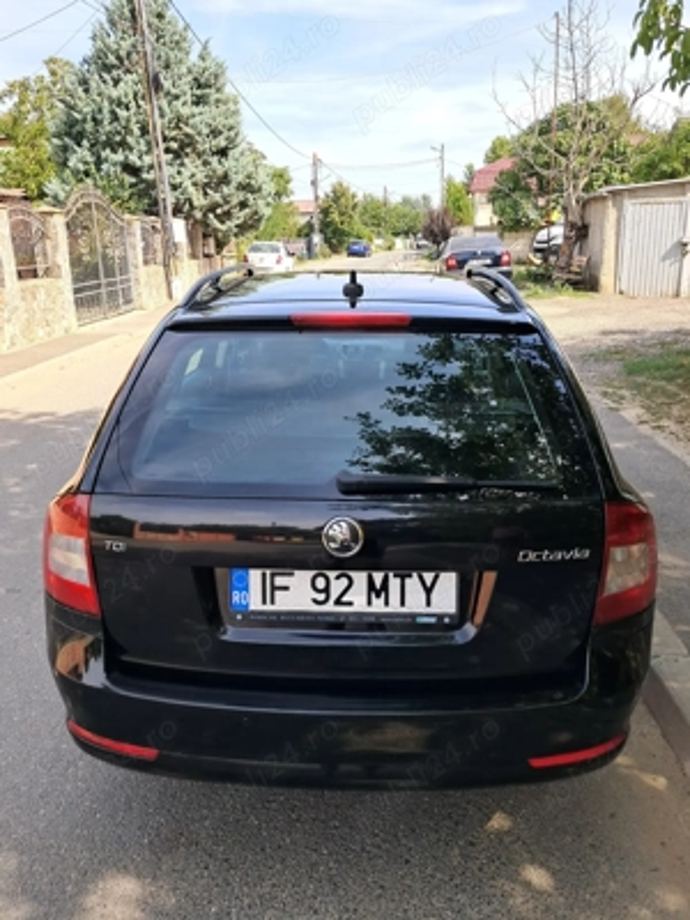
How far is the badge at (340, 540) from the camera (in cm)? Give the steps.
Edge pixels: (321, 537), (364, 537)
Actual span ≈ 9.3 cm
Span in the image = 364 − 321 = 43 px
Focal length ≈ 720 px
Depth = focal length × actual span / span in the image = 720 × 9.3 / 43 = 155.7 cm
